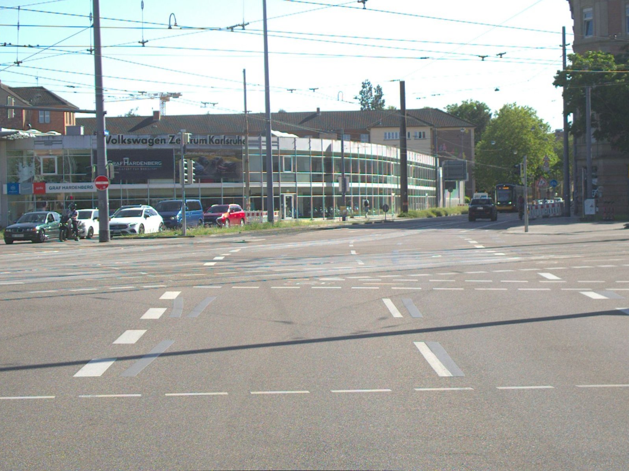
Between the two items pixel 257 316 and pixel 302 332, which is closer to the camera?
pixel 302 332

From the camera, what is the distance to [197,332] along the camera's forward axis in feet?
53.6

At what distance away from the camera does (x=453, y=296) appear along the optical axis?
71.5 ft

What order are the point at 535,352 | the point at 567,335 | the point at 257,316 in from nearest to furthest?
the point at 535,352, the point at 567,335, the point at 257,316

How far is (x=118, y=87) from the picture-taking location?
55.0m

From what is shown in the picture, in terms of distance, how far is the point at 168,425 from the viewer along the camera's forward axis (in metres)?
9.65

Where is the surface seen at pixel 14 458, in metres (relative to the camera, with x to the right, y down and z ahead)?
(-1.86, 1.37, 8.31)

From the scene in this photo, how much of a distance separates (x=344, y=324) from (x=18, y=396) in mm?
6952

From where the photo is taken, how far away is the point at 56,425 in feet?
31.2

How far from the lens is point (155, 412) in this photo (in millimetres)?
10292

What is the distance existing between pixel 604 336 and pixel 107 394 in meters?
7.20

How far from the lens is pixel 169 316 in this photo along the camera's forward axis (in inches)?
724

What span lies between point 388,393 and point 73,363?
146 inches

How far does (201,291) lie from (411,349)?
837 cm

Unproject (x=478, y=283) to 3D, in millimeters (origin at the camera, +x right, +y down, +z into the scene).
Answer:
(2942, 855, 24299)

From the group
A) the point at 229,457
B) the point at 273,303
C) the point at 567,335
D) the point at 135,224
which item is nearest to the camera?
the point at 229,457

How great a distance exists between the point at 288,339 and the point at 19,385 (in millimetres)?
4503

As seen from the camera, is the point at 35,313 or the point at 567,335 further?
the point at 35,313

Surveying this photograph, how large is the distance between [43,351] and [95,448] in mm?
6052

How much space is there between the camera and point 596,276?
26.1 m

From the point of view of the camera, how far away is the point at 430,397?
11.0 metres

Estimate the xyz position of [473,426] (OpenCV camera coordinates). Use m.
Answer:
(1.13, 1.36, 9.66)

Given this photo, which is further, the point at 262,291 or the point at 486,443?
the point at 262,291
